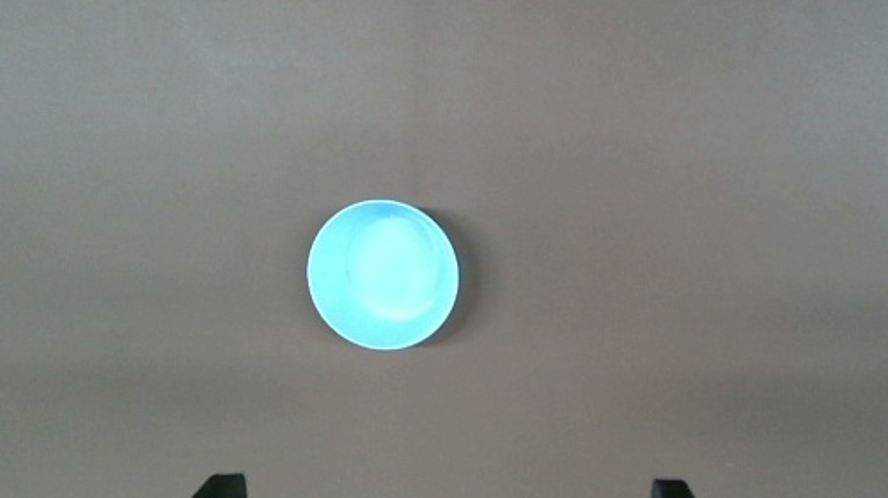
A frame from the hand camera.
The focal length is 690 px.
Hey, how wide's the blue bowl near (383, 277)?
Answer: 11.9 cm
Please report the distance between the lens and the blue bowl near (383, 277).
Answer: 57.3 cm
